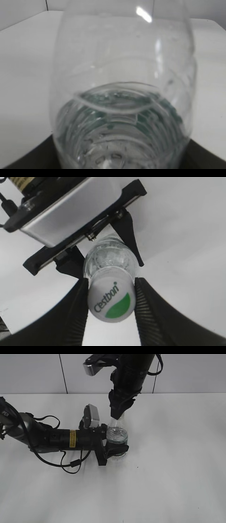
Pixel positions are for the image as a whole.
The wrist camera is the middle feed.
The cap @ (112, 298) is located 1.6 centimeters from the end effector's fingertips.
